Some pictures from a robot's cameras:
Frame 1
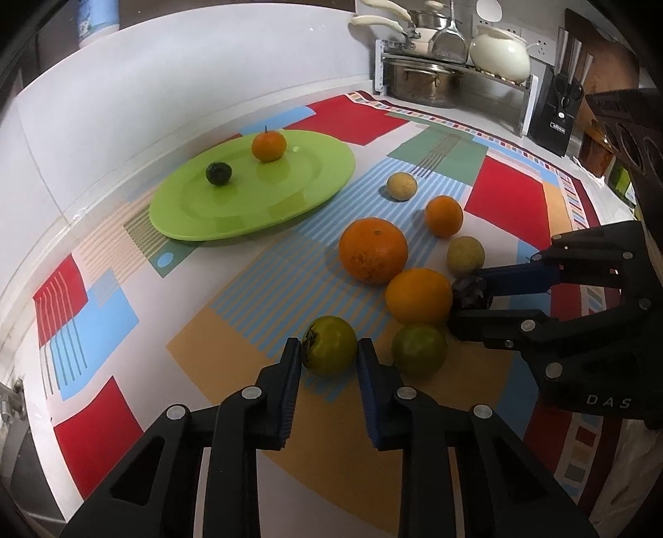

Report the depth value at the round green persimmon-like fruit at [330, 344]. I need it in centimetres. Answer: about 11.0 cm
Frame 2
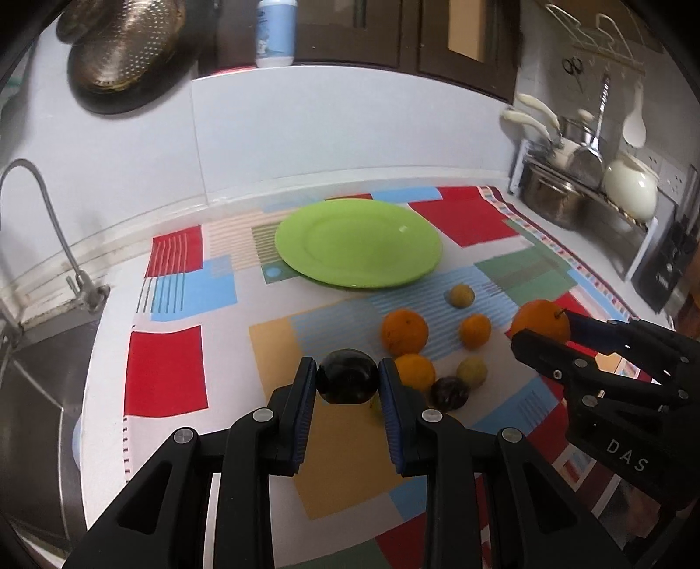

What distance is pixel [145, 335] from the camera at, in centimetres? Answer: about 21.9 cm
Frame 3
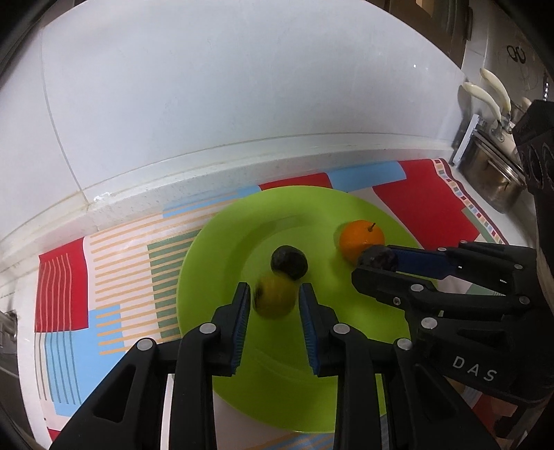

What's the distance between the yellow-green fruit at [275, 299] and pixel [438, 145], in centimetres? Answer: about 49.3 cm
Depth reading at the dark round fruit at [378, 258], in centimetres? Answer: about 12.7 cm
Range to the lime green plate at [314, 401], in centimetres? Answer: about 10.2 cm
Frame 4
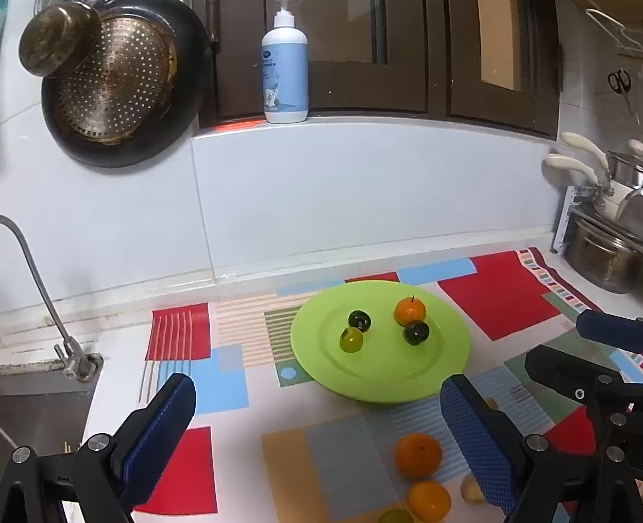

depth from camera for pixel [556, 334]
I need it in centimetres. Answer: about 36.7 cm
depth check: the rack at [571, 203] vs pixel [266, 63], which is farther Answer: the rack at [571, 203]
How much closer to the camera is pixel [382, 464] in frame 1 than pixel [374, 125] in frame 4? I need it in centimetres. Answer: 30.9 cm
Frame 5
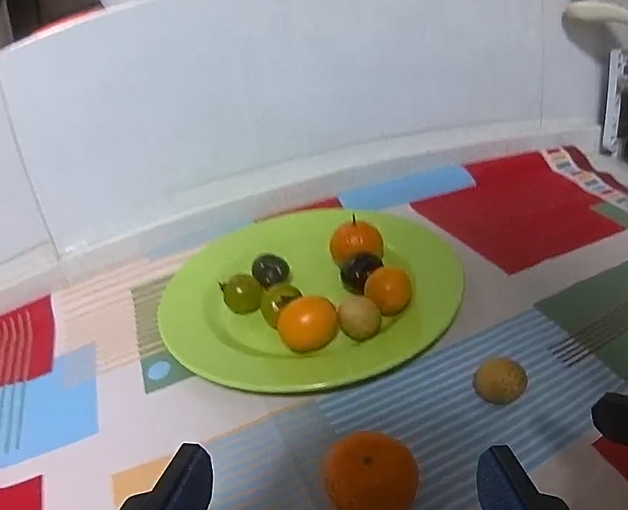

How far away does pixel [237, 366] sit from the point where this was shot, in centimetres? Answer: about 26.0 cm
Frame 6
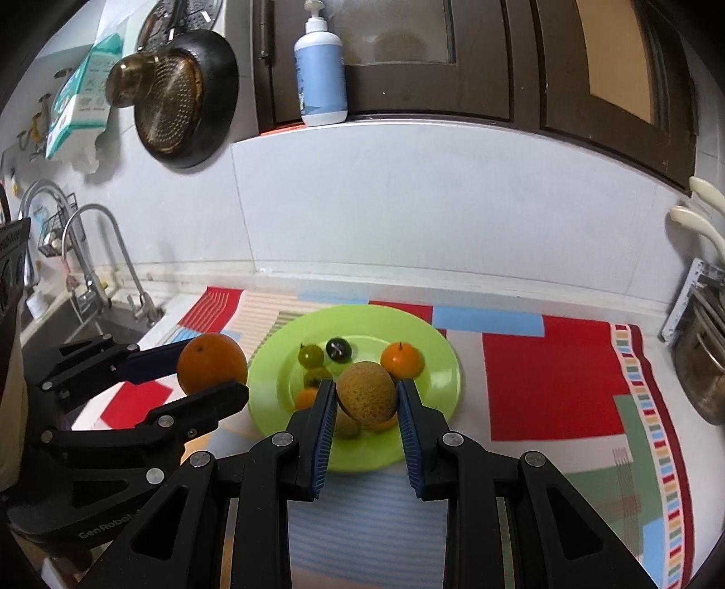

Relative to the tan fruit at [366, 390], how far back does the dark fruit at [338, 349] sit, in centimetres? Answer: about 18.7 cm
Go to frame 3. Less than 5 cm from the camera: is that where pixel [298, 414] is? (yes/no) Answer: no
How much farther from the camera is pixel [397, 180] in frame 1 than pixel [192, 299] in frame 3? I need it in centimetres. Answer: 6.4 cm
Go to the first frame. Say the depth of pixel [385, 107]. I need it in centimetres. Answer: about 44.3 cm
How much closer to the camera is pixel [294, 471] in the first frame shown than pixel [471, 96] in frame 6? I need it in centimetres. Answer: 16.8 cm
